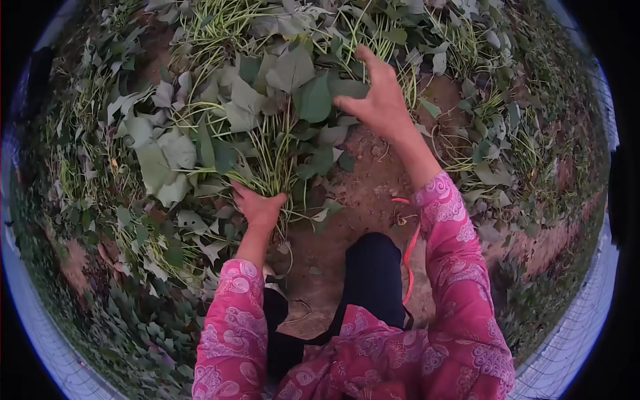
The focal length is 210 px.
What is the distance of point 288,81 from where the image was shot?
0.270 m

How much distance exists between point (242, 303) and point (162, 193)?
0.288 m

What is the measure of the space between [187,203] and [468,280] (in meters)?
0.594

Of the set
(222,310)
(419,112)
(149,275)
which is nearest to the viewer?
(222,310)

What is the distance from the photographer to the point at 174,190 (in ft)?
1.136

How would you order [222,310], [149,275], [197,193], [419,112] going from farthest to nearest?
[149,275], [419,112], [197,193], [222,310]

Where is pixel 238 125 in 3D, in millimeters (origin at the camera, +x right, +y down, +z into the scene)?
(-134, -132, 335)

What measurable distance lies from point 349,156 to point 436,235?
303 mm

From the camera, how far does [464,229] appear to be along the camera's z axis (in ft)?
0.746

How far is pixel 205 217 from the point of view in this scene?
52.7 centimetres

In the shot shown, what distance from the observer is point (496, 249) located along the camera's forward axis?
0.603m

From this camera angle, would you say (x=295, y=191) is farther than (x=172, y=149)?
Yes

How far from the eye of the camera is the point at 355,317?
0.405 meters

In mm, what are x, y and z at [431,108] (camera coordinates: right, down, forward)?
(249, -188, 348)

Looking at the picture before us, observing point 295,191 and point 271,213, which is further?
point 295,191

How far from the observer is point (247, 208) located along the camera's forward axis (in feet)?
1.277

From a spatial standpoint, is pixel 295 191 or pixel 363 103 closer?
pixel 363 103

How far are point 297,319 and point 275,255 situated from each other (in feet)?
0.984

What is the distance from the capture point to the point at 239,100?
31.3 cm

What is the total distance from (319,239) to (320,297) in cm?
25.2

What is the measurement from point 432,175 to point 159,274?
72.6cm

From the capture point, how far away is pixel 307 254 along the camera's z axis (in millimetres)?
615

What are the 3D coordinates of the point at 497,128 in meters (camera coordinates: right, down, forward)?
(0.561, -0.212, 0.402)
